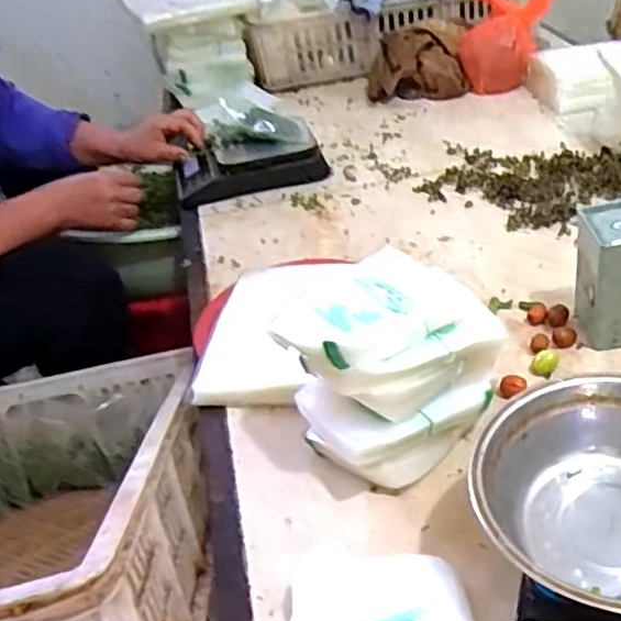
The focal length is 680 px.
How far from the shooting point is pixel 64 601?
37.2cm

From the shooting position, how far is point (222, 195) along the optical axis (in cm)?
104.0

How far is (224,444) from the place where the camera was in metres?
0.63

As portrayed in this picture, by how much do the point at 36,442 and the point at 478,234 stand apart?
0.63m

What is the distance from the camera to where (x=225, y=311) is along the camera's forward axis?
75.8 centimetres

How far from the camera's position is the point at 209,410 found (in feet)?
2.24

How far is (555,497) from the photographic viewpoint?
0.45 metres

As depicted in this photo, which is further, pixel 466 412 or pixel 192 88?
pixel 192 88

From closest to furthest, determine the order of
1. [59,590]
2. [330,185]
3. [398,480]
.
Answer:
[59,590]
[398,480]
[330,185]

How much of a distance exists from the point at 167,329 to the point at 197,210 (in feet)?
0.84

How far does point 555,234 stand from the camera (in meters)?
0.83

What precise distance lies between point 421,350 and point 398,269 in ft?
0.31

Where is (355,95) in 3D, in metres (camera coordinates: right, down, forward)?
(0.093, -0.390, 1.313)

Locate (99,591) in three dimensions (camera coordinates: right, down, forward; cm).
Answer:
(-11.4, 15.6, 37.9)

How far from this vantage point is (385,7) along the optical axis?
4.344ft

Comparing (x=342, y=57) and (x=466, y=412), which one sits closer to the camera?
(x=466, y=412)

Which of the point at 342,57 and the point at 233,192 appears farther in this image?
the point at 342,57

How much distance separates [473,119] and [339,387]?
0.80m

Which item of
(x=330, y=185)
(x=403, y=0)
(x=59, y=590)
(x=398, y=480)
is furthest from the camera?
(x=403, y=0)

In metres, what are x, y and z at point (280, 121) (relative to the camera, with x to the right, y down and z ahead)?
(-0.035, -0.274, 1.071)

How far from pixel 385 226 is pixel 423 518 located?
480mm

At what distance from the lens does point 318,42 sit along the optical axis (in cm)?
135.9

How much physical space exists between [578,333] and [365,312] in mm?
275
